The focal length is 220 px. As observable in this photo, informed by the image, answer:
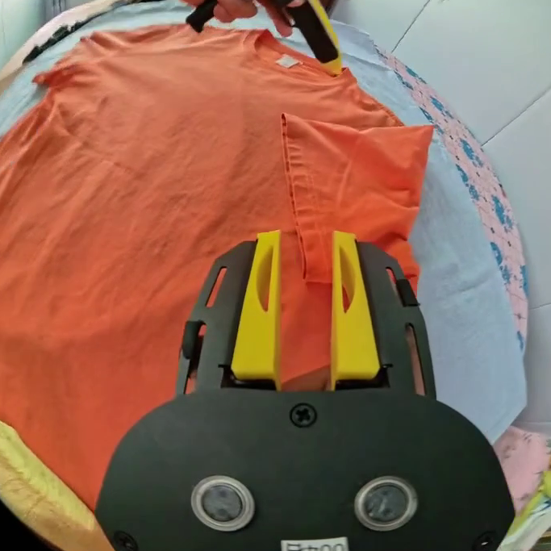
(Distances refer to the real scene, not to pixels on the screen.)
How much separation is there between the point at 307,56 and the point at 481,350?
530 mm

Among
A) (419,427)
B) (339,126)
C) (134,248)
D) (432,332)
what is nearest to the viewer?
(419,427)

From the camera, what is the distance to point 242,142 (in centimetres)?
19.5

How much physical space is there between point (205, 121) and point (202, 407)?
241 mm

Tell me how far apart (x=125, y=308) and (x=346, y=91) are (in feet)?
1.276

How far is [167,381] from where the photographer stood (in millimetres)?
138

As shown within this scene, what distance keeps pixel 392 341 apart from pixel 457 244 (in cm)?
26.9

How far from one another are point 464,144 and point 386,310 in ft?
1.860

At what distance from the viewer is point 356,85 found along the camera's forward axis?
26.5cm

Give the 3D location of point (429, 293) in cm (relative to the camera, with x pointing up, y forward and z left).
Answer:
(-2.3, 20.3, -16.1)

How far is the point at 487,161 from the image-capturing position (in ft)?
1.170

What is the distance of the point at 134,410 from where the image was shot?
128 millimetres

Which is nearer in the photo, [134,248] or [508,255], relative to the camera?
[134,248]

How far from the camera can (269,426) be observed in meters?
0.048

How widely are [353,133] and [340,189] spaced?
99mm

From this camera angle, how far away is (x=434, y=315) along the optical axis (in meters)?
0.198

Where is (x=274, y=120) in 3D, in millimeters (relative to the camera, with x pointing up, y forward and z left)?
(168, 211, 6)

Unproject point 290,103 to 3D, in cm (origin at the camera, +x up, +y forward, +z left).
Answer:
(20.8, 22.5, -1.1)

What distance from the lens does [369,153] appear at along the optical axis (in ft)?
0.748

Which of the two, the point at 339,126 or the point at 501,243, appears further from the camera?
the point at 501,243

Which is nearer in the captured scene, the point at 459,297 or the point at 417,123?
the point at 459,297

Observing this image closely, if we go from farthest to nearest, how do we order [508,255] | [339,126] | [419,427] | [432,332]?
[508,255]
[339,126]
[432,332]
[419,427]

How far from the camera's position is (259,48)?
25.2cm
